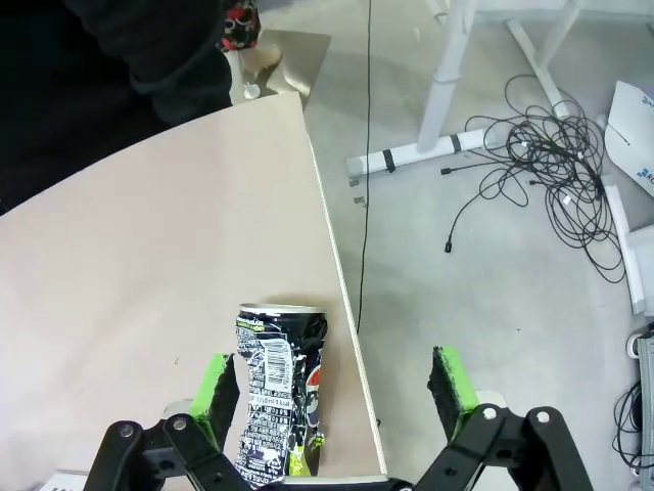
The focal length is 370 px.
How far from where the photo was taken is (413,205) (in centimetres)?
109.7

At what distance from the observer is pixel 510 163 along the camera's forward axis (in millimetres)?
1075

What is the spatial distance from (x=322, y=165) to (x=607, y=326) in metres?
1.11

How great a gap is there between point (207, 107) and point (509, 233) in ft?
3.26

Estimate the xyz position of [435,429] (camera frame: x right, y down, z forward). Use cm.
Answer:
(33.1, 53.3, 98.6)

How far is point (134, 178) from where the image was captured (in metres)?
0.27

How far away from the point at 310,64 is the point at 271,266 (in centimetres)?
122.4

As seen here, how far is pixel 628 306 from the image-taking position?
0.94 m

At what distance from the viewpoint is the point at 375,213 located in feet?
3.65

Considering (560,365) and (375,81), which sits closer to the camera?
(560,365)

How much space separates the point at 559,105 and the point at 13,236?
4.962 feet

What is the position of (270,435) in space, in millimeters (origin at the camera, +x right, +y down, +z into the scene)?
(-31, 100, 183)

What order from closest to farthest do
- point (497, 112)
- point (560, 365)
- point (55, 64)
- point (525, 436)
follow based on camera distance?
point (525, 436)
point (55, 64)
point (560, 365)
point (497, 112)

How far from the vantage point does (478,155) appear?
3.580 ft

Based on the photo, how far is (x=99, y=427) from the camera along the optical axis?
0.24 m

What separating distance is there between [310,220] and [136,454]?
0.607 ft

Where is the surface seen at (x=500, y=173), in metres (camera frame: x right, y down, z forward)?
(0.562, -0.256, 1.074)

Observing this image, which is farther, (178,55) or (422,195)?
(422,195)

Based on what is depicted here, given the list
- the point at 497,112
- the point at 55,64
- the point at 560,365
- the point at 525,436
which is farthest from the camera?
the point at 497,112

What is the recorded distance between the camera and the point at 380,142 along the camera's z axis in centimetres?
114.9

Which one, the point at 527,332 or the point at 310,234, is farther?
the point at 527,332

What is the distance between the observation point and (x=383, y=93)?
117.8 centimetres

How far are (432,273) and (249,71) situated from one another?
39.03 inches
